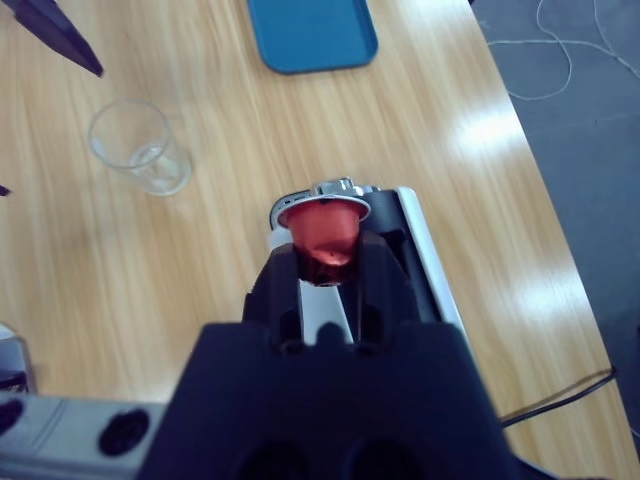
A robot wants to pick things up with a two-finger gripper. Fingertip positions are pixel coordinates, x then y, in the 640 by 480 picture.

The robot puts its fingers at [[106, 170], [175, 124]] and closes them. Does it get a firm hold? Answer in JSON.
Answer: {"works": true}

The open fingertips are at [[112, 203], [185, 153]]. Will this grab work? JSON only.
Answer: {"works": false, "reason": "slips"}

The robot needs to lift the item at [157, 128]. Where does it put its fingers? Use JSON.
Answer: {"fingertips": [[105, 169], [174, 123]]}

